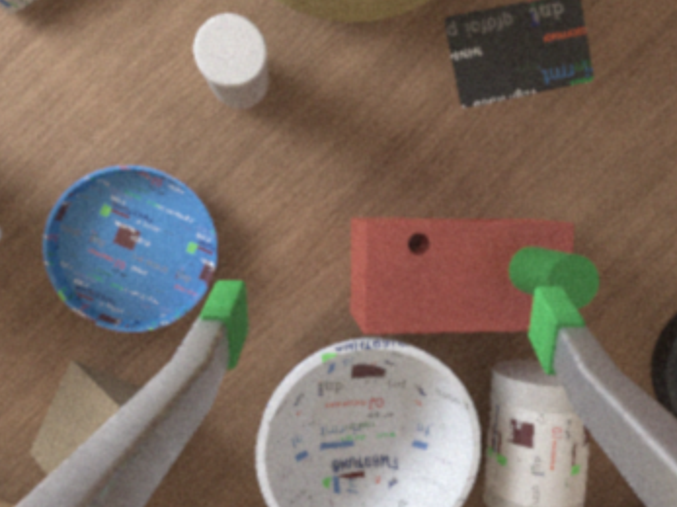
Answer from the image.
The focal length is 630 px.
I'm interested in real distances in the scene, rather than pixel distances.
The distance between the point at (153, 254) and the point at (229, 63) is 12.7 cm.
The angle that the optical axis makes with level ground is 82 degrees.
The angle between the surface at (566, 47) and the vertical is 90 degrees.
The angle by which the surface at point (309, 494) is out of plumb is 30 degrees.
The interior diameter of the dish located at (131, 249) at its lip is 8.7 cm.
